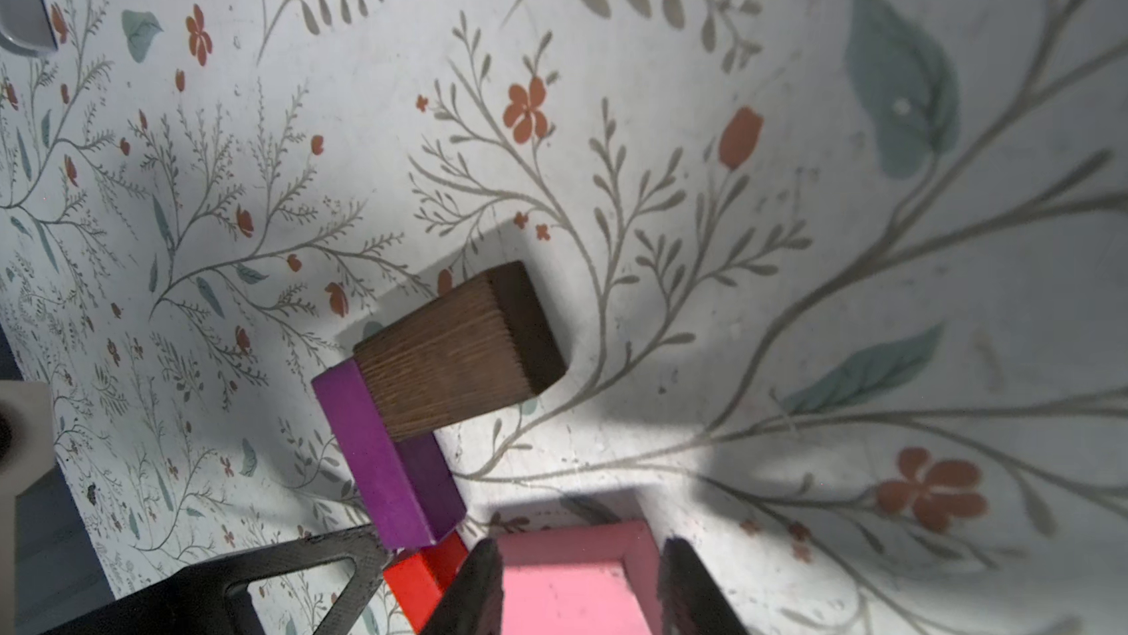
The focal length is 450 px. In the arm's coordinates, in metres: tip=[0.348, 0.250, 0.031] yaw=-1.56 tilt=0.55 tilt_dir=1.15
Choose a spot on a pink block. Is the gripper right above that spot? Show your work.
Pink block: pixel (581, 576)
Where the gripper would land: (607, 537)
Gap right in the picture ≈ -0.003 m
Gap up in the picture ≈ -0.008 m
Picture right, in the arm's axes = (cos(yaw), sin(yaw)) = (cos(-1.56), sin(-1.56)) = (0.011, -1.000)
Picture up, in the arm's axes = (-sin(yaw), cos(yaw)) = (1.000, 0.011)
Move = gap right × picture right + gap up × picture up = -0.003 × (0.011, -1.000) + (-0.008) × (1.000, 0.011) = (-0.008, 0.003) m
Target = tip + move = (0.348, 0.250) + (-0.008, 0.003) = (0.340, 0.253) m
Length of the move = √((-0.008)² + 0.003²) = 0.009 m
Lined up (within 0.02 m)? 0.009 < 0.02, so yes
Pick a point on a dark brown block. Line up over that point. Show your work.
Dark brown block: pixel (466, 358)
Where the gripper would land: (607, 537)
Gap right in the picture ≈ -0.035 m
Gap up in the picture ≈ 0.036 m
Picture right, in the arm's axes = (cos(yaw), sin(yaw)) = (cos(-1.56), sin(-1.56)) = (0.011, -1.000)
Picture up, in the arm's axes = (-sin(yaw), cos(yaw)) = (1.000, 0.011)
Move = gap right × picture right + gap up × picture up = -0.035 × (0.011, -1.000) + 0.036 × (1.000, 0.011) = (0.036, 0.035) m
Target = tip + move = (0.348, 0.250) + (0.036, 0.035) = (0.384, 0.285) m
Length of the move = √(0.036² + 0.035²) = 0.050 m
Lined up before moving (within 0.02 m)? 0.050 ≥ 0.02, so no
